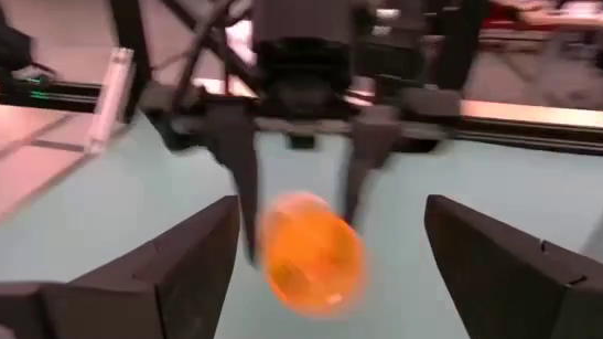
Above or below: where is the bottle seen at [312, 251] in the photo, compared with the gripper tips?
The bottle seen at [312, 251] appears below the gripper tips in the photo.
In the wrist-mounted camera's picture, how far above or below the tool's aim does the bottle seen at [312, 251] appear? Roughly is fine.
A correction of 4 cm down.
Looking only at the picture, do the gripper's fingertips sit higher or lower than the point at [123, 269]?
The gripper's fingertips are higher in the picture.
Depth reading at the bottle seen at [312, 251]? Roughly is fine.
Estimated at 16 cm.
